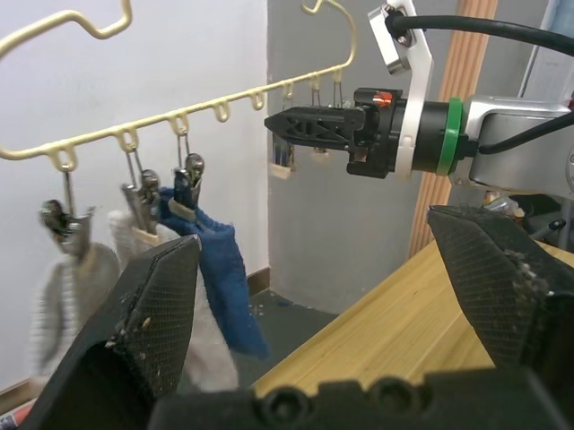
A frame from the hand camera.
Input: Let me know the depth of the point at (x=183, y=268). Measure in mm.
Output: About 92mm.
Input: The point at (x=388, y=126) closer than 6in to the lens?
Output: No.
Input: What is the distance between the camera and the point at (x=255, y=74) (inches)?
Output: About 41in.
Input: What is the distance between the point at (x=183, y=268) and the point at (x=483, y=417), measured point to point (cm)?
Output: About 7cm.
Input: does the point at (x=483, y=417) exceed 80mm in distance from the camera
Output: No.
